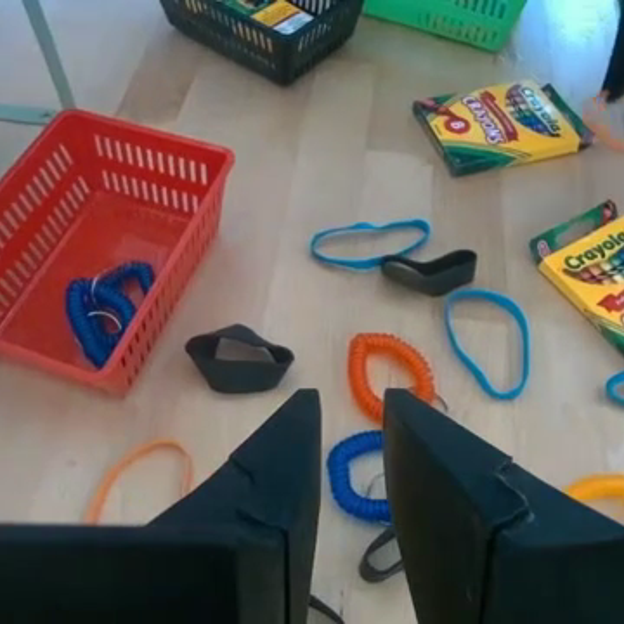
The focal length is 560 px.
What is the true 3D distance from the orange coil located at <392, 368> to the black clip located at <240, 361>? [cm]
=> 8.4 cm
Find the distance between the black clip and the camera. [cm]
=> 29.2 cm
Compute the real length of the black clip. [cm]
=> 5.4 cm
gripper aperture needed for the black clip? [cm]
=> 3.7 cm
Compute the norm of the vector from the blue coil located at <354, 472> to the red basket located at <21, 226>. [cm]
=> 22.9 cm
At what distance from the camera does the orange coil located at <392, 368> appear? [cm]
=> 30.9 cm
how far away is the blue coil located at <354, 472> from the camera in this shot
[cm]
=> 27.9 cm
